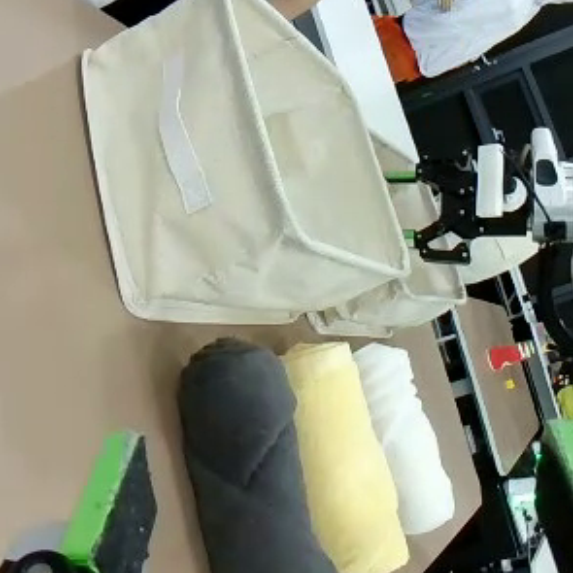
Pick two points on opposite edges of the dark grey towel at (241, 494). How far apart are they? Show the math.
True span ≈ 7.3 cm
Endpoints: (196, 506), (302, 479)
Apparent span = √((302 − 196)² + (506 − 479)²) = 109 px
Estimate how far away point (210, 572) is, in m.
0.44
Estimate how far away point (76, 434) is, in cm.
38.0
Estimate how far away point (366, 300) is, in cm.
75.4
